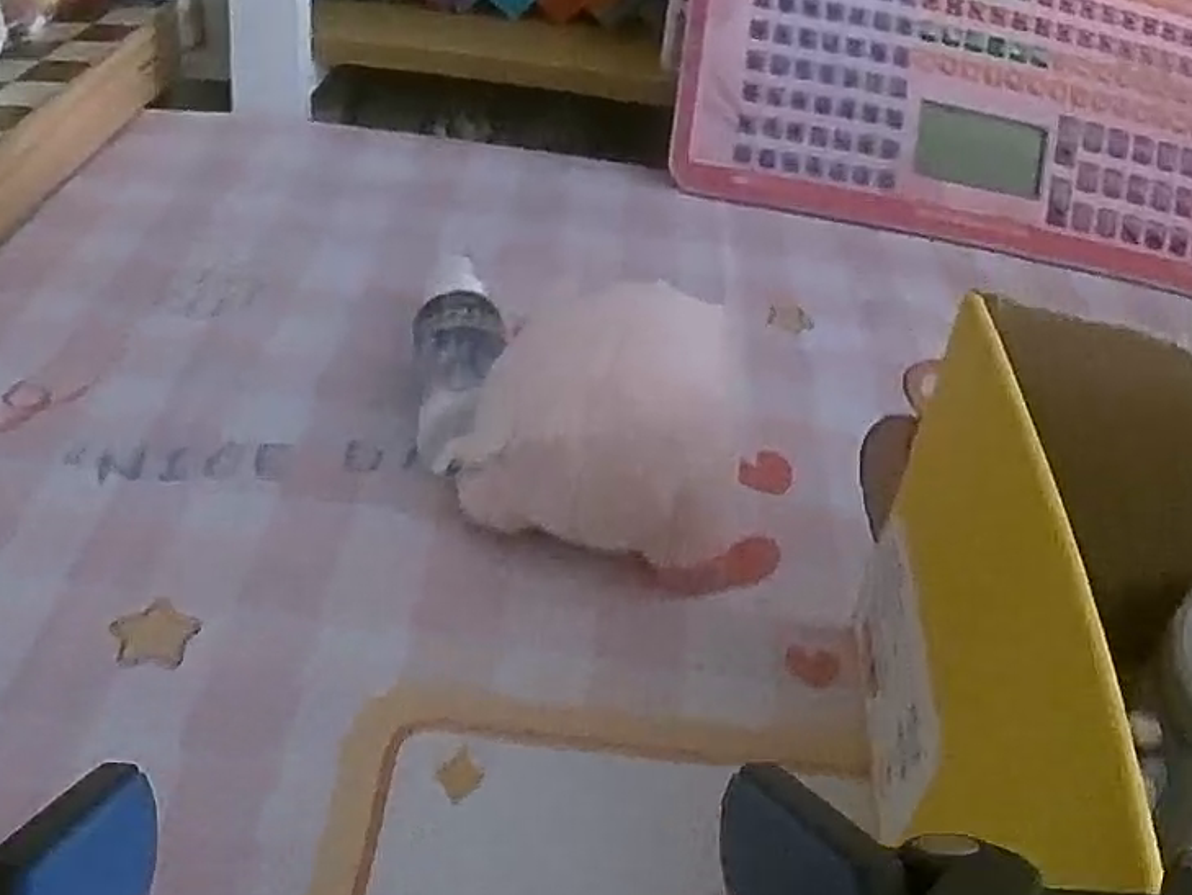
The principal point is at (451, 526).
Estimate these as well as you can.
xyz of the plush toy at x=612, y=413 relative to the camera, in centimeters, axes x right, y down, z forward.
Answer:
(5.2, -2.3, 33.7)
